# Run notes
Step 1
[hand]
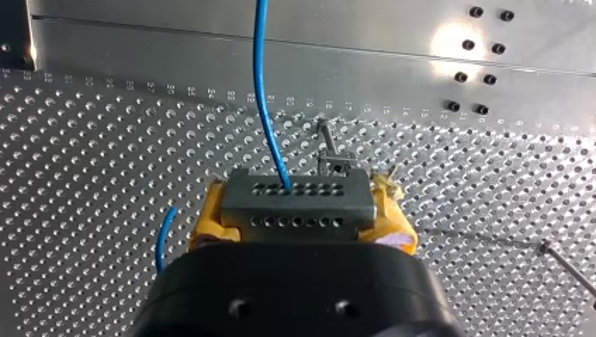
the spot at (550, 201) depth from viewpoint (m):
0.48
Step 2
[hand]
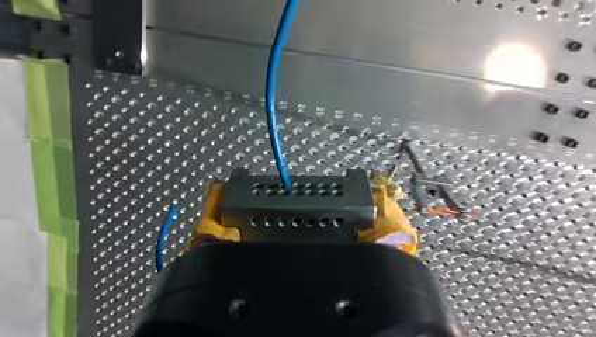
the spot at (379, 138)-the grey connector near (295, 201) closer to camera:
grey connector near (295, 201)
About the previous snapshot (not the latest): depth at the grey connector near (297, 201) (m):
0.12
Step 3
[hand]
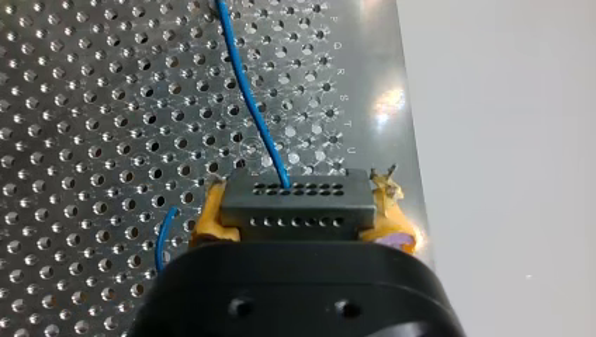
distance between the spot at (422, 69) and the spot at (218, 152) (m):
0.17
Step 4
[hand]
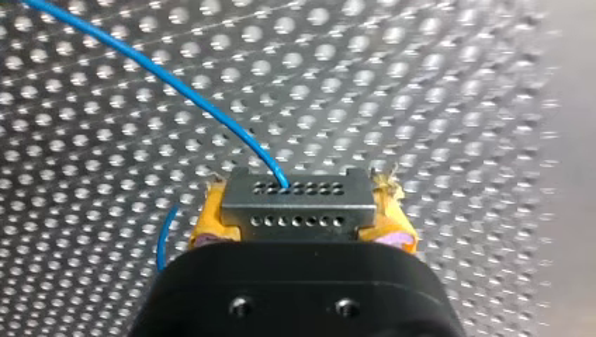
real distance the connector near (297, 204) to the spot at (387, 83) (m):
0.16
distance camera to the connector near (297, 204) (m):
0.12
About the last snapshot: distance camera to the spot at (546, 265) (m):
0.30
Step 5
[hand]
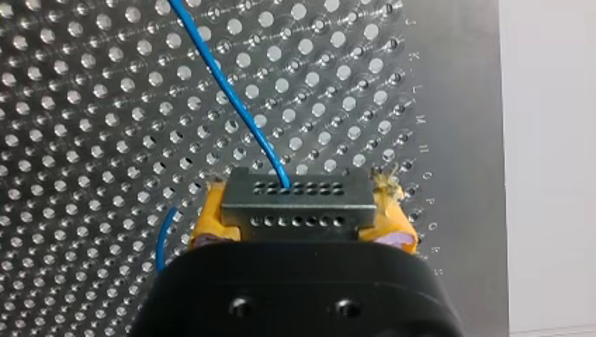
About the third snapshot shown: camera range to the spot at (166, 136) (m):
0.31
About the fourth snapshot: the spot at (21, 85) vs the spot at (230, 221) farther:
spot at (21, 85)
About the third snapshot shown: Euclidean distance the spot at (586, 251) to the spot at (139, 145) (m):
0.35
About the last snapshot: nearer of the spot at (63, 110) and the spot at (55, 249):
spot at (63, 110)
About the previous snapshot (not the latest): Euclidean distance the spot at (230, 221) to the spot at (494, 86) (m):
0.20
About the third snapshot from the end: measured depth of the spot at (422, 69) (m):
0.33
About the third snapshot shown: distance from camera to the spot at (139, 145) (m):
0.30
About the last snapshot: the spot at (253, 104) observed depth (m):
0.28
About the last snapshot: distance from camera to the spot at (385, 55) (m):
0.26
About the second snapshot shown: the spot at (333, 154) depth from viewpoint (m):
0.46
